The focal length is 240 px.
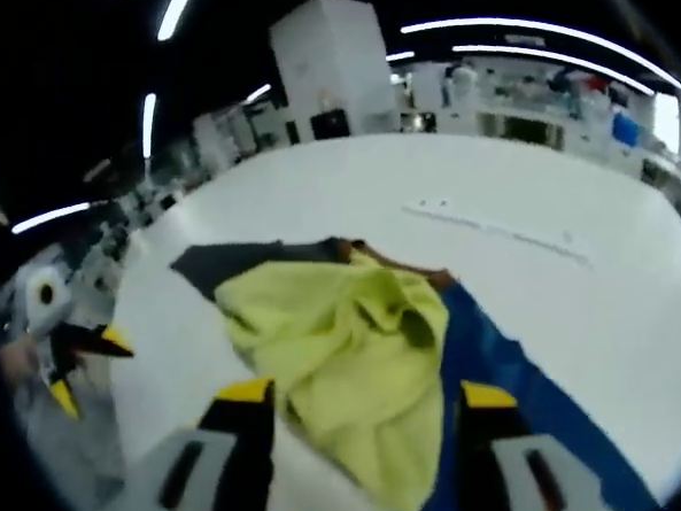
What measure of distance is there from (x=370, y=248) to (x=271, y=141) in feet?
17.998

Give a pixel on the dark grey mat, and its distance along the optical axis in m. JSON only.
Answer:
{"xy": [239, 261], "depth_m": 0.387}

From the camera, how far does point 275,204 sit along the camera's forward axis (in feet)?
1.841

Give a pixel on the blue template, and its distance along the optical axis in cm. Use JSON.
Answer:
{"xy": [533, 399], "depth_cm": 11.1}

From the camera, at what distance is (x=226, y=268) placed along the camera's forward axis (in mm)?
381

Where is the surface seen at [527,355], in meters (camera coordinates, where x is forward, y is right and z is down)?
(0.143, 0.155, 0.082)

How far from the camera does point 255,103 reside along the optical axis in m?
4.477

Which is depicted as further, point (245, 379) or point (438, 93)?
point (438, 93)

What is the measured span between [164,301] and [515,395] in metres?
0.536

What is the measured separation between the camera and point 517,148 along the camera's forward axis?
54.0cm

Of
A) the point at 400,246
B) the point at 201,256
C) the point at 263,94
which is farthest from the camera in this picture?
the point at 263,94

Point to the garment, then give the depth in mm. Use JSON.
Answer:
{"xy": [349, 354], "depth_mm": 167}

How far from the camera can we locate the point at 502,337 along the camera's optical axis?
0.523 ft

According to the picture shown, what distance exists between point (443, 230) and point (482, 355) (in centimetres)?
19.5

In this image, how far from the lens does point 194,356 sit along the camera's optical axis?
0.796 feet

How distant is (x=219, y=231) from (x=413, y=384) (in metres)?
0.557

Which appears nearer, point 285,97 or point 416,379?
point 416,379

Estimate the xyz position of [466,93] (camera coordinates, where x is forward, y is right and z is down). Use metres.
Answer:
(1.598, 1.092, -1.500)

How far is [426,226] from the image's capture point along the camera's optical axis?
0.325 meters

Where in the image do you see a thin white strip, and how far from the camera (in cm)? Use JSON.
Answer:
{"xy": [496, 227], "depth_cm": 28.1}

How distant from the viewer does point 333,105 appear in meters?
2.366
